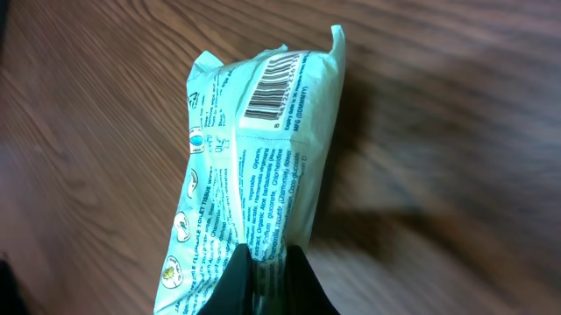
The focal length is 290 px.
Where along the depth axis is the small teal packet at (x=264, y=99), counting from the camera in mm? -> 91
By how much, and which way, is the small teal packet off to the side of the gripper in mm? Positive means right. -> -4
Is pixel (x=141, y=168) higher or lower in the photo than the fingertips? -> higher
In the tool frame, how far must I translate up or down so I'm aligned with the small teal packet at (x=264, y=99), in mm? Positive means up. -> 50
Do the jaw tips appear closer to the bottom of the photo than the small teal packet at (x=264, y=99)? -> yes
